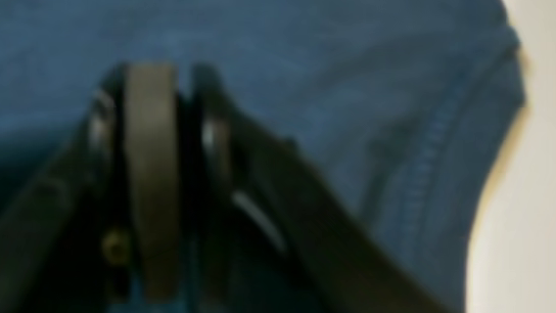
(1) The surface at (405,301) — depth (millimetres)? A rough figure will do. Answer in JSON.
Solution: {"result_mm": 67}
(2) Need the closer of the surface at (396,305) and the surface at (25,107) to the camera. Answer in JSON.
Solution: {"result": "surface at (396,305)"}
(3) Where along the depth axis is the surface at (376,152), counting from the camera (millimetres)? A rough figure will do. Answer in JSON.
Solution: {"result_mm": 216}
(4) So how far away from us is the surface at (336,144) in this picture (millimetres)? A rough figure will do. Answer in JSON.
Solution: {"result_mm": 211}
